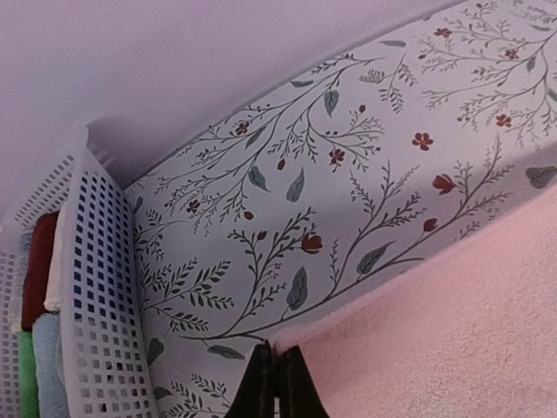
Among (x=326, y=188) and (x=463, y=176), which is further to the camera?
(x=326, y=188)

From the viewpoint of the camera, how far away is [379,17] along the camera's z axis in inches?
10.70

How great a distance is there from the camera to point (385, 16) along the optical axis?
0.887ft

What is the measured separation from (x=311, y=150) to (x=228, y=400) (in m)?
0.212

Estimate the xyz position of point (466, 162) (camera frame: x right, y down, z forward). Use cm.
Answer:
(13.9, -3.1, 18.6)

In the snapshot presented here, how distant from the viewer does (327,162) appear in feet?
0.775

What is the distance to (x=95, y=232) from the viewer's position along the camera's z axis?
0.222 m

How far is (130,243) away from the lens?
0.282m

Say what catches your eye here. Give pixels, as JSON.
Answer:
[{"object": "pink towel", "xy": [453, 332]}]

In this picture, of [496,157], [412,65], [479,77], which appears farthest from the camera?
[412,65]

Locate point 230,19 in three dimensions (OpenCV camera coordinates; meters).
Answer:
(-0.043, -0.175, 0.241)

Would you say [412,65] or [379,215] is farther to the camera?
[412,65]

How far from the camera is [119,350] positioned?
0.629 feet

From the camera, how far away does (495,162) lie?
0.175 meters

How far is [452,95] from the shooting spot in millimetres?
210

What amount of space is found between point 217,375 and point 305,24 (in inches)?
13.05

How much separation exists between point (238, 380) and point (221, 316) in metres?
0.052

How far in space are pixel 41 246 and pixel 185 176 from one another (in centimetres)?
19.9
